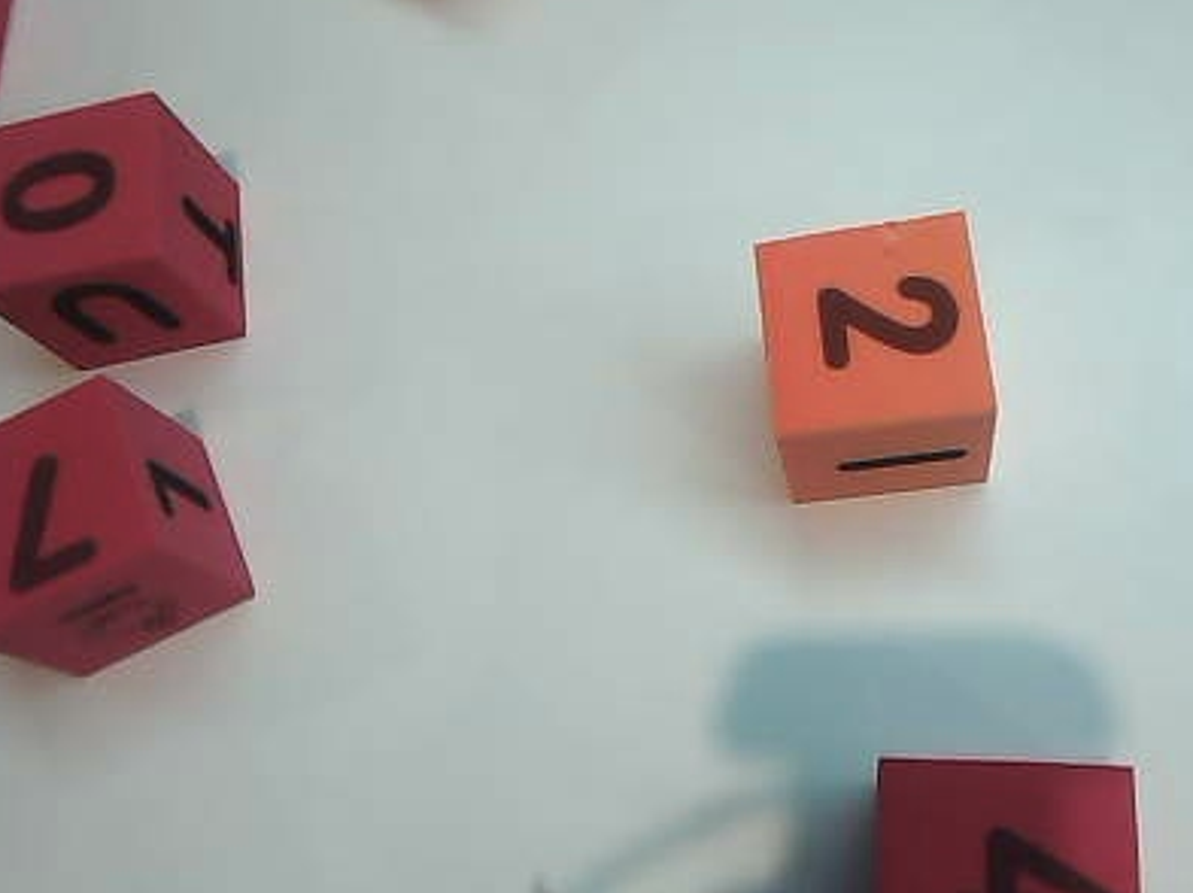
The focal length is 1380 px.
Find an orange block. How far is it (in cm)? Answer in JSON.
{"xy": [875, 323], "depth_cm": 31.6}
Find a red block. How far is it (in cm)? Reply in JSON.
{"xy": [86, 536], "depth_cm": 32.7}
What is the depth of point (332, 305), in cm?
39.8
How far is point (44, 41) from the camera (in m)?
0.45
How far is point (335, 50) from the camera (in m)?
0.43
